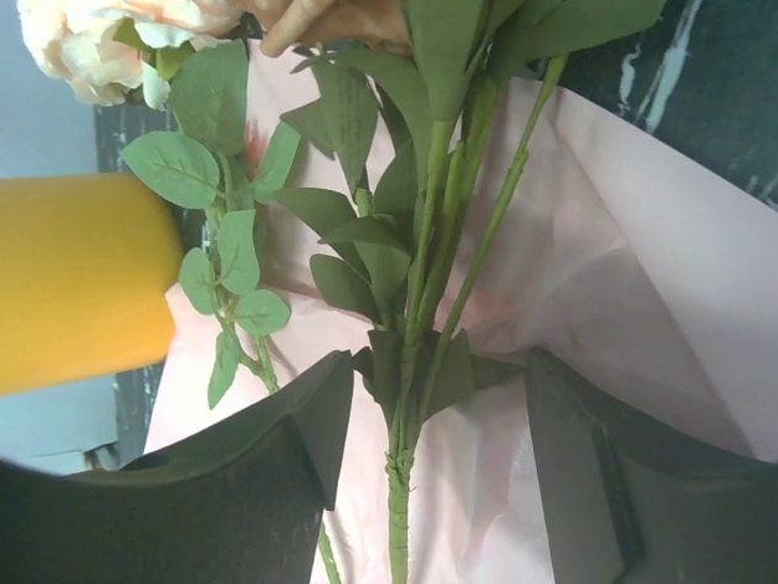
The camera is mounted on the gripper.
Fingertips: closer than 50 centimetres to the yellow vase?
yep
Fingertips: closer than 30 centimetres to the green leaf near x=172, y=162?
yep
